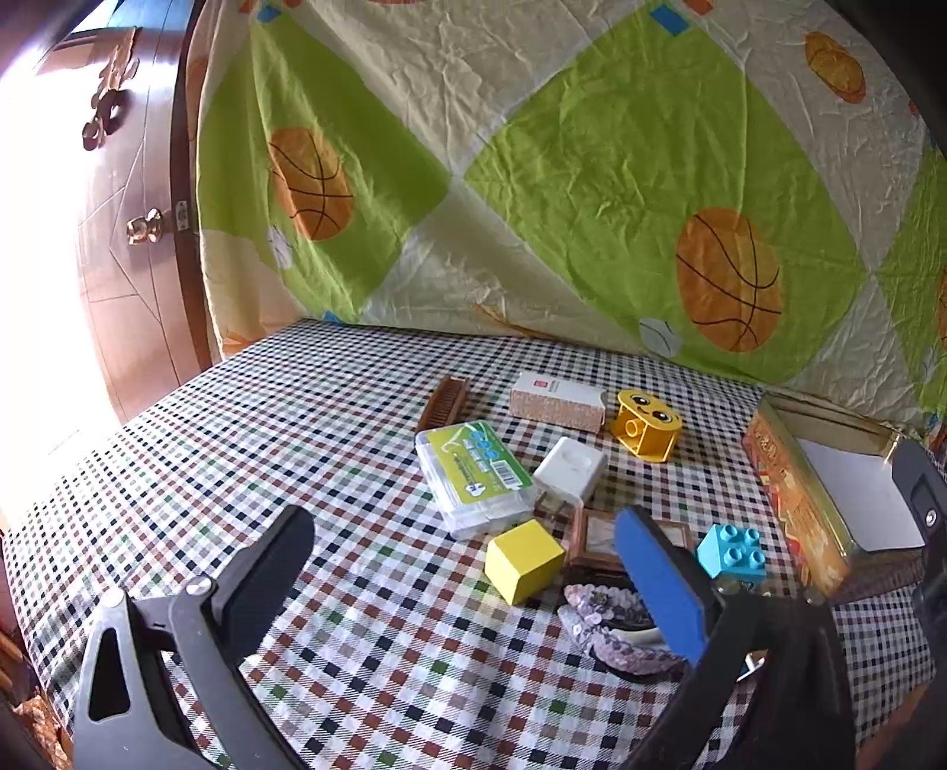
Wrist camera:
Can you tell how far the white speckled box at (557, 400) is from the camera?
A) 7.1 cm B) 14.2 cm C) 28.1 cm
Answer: C) 28.1 cm
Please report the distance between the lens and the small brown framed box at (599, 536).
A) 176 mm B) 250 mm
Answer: A) 176 mm
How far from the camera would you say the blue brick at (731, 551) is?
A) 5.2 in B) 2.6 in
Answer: A) 5.2 in
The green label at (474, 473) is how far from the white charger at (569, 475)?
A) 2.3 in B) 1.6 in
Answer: A) 2.3 in
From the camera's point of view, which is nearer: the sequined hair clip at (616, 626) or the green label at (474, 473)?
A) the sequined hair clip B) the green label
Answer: A) the sequined hair clip
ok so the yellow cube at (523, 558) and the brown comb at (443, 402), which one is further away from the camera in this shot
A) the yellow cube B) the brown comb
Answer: B) the brown comb
